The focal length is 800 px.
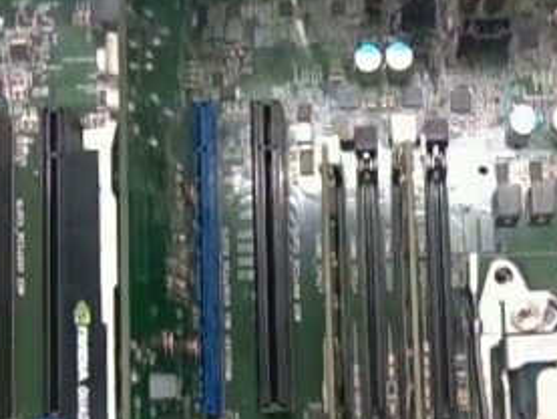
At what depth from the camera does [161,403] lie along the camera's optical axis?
0.185m

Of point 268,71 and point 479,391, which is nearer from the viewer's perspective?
point 479,391

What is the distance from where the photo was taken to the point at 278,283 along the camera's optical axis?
23.6cm

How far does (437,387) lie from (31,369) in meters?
0.118

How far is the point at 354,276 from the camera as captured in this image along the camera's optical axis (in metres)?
0.234

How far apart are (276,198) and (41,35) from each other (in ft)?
0.292

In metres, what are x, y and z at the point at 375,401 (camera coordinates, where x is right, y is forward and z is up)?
(0.028, 0.225, -0.055)

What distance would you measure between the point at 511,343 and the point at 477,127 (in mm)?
66

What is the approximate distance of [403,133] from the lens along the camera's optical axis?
0.737ft

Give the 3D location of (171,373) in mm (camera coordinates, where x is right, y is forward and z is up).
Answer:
(-25, 196, -40)

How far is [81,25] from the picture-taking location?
0.265 m

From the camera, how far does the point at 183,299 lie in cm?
21.0

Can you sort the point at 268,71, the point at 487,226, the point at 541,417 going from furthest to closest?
the point at 268,71
the point at 487,226
the point at 541,417

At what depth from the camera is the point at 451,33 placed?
248 millimetres

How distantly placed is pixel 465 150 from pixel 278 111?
5.6 centimetres

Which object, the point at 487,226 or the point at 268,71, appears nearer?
the point at 487,226

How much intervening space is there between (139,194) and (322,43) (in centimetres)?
9.5

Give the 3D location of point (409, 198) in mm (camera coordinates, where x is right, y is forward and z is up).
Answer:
(39, 236, 3)

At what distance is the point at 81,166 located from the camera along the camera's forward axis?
0.589 ft

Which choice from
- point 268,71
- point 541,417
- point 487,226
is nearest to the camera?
point 541,417

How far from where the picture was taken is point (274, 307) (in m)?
0.234

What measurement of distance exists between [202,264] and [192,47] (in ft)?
0.203
